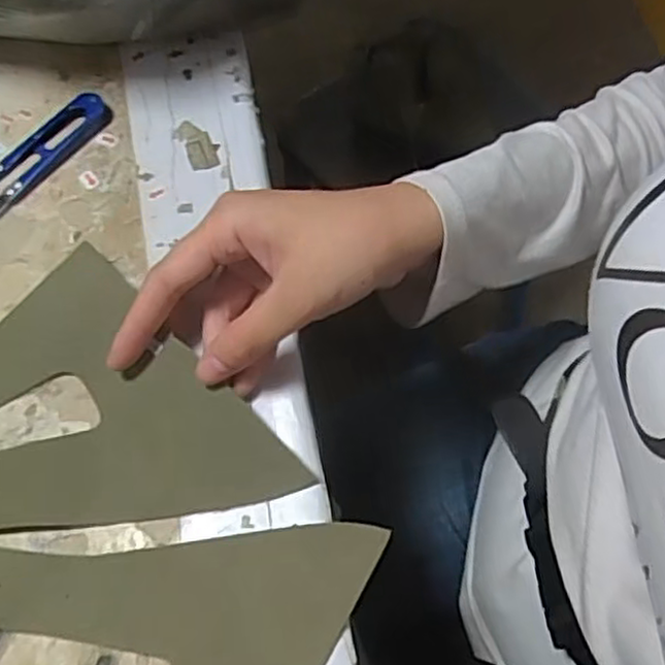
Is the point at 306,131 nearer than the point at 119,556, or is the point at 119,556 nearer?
the point at 119,556

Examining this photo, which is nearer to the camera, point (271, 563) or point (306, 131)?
point (271, 563)

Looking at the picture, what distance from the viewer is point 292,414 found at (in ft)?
1.056

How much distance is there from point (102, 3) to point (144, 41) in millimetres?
52

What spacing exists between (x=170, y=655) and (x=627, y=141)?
1.024 feet

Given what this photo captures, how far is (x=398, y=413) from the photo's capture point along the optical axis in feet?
1.710

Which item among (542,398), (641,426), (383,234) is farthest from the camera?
(542,398)

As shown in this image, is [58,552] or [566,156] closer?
[58,552]

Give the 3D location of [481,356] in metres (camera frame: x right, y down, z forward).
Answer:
(0.112, 0.017, 0.539)

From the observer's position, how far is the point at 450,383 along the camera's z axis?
1.736ft

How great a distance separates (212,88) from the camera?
38.8cm

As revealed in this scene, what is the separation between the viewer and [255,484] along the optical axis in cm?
30.9

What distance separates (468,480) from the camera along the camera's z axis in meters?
0.479

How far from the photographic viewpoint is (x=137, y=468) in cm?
31.1

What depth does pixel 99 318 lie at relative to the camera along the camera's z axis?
32.4 cm

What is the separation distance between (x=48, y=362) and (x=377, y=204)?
162mm

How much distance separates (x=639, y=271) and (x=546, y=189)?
0.398 feet

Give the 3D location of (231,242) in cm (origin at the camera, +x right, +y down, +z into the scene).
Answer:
(-4.1, -3.7, 29.4)

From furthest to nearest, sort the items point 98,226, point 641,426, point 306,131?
point 306,131 → point 98,226 → point 641,426

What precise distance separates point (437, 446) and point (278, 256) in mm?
253

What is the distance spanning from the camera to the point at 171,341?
314 mm

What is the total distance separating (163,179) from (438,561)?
295 millimetres

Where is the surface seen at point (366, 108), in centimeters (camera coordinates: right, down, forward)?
(3.5, -22.8, 73.1)
